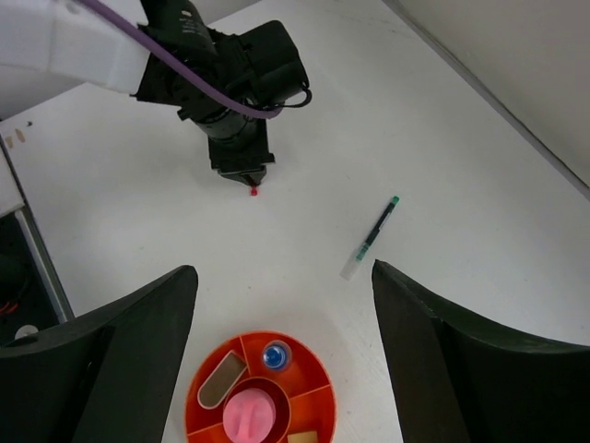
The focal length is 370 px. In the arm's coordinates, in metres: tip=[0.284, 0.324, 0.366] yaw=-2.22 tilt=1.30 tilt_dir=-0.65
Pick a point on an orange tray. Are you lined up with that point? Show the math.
Orange tray: at (301, 391)
Where the gripper would land, going straight down: (294, 341)
Offset right in the image ~ 0.006 m
Offset up in the image ~ -0.047 m
Image right, in the arm's axes = (cos(yaw), sin(yaw)) = (cos(-2.22), sin(-2.22)) = (-0.605, -0.797)
Image up, in the arm's axes = (-sin(yaw), cos(yaw)) = (0.797, -0.605)
Move = offset right * image right + offset up * image up = 0.006 * (-0.605, -0.797) + (-0.047) * (0.797, -0.605) = (-0.041, 0.024) m
New position = tip + move = (0.284, 0.324) + (-0.041, 0.024) = (0.243, 0.348) m
Length of the move = sqrt((-0.041)**2 + 0.024**2) = 0.048 m
Lined up (within 0.02 m)? 0.048 >= 0.02, so no
